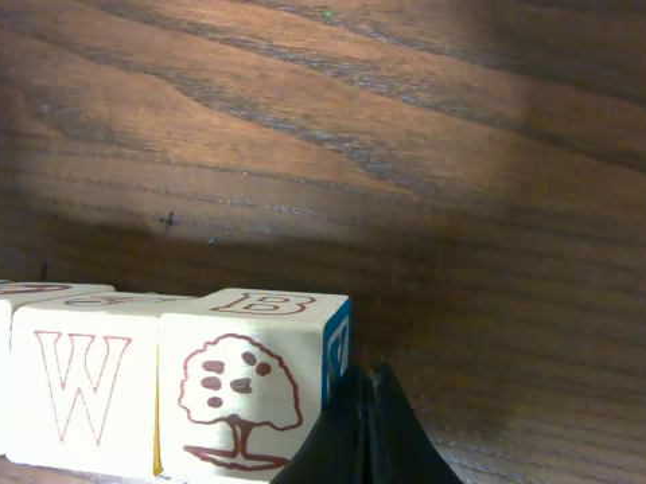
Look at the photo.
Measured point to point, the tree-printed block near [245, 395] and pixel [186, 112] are 7.6 cm apart.
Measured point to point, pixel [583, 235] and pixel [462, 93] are 4.5 cm apart.
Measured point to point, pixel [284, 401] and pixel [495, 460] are 5.8 cm apart.
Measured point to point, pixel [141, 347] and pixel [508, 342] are 7.9 cm apart.
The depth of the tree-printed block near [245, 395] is 7.9 cm.
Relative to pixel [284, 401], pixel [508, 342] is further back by 2.3 cm.
